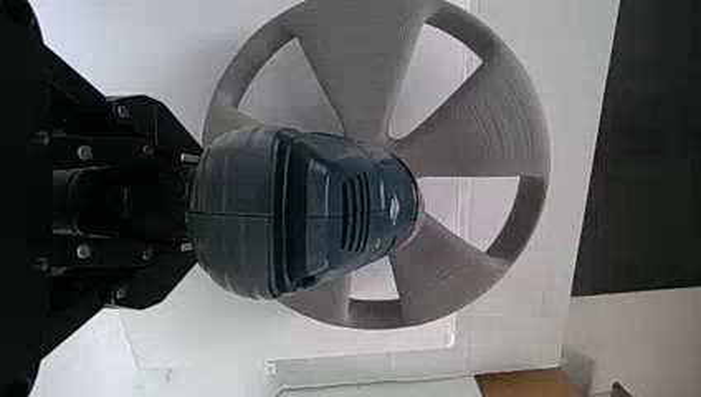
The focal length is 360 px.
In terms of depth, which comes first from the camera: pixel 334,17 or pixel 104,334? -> pixel 334,17
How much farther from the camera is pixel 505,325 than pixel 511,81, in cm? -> 88.0 cm
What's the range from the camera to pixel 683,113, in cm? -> 100.8 cm
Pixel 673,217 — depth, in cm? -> 112.2 cm
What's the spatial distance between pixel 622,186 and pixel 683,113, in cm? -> 24.8 cm
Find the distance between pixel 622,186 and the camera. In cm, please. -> 106.9 cm
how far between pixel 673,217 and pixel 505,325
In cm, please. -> 63.3 cm
